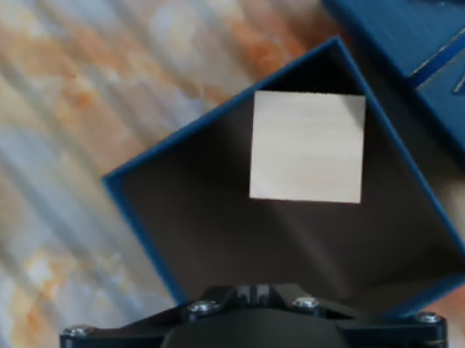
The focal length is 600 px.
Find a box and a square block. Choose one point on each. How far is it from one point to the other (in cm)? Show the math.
Box: pixel (375, 254), depth ≈ 37.7 cm
Square block: pixel (308, 125), depth ≈ 31.8 cm
Difference in the image plane ≈ 9.3 cm
Depth difference = 37.7 - 31.8 = 5.9 cm
Distance = √(difference in the image plane² + depth difference²) = √(9.3² + 5.9²) = 11.0 cm
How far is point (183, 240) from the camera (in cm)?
38.0
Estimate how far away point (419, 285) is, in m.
0.342
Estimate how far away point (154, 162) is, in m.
0.376
